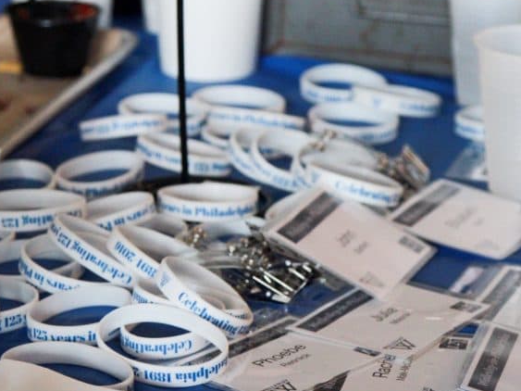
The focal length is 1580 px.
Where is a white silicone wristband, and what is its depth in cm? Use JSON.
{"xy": [75, 359], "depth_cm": 70.9}
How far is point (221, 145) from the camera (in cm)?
91.3
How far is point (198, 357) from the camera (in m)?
0.706
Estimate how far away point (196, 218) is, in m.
0.817
